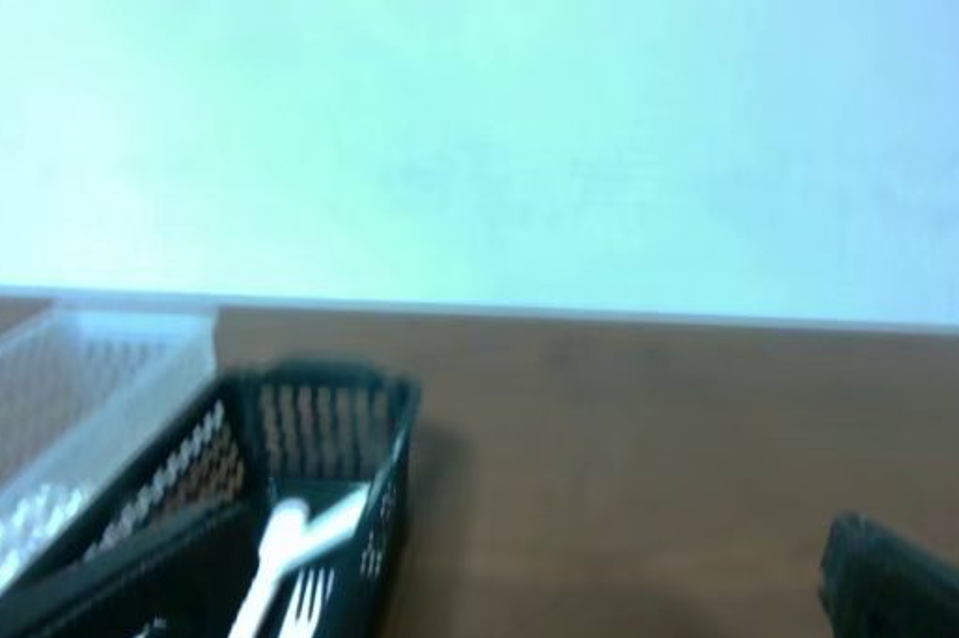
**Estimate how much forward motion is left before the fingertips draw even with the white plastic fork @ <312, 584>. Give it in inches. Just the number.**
6.5

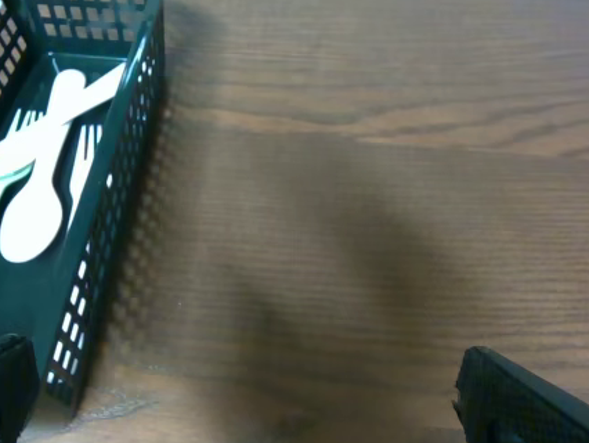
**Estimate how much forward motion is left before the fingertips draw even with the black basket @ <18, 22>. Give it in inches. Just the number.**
10.9

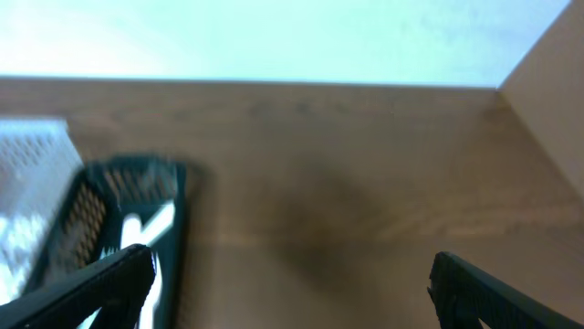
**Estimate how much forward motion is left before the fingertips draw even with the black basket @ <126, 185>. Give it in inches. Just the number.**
10.5

